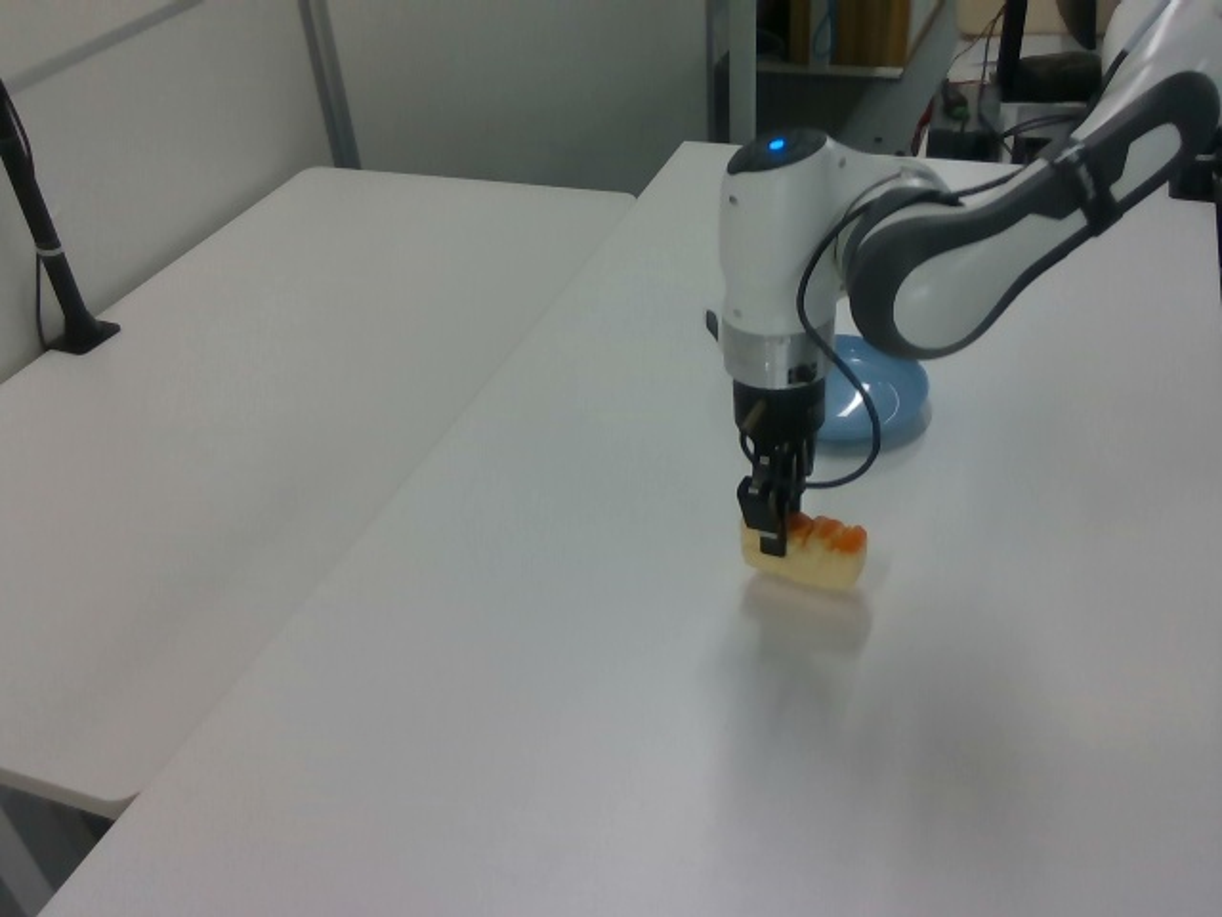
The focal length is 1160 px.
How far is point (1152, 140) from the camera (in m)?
0.73
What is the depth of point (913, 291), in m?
0.75
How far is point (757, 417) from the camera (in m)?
0.92
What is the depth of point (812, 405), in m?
0.91
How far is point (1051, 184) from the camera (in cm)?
73.5
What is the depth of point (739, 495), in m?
0.93
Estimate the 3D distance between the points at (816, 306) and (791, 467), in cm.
15.0
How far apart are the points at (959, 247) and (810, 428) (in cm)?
21.9
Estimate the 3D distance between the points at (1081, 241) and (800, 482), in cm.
32.8
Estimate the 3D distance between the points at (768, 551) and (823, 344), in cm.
20.5
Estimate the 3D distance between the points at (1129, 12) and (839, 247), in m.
0.24
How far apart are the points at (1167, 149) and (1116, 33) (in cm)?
9.5
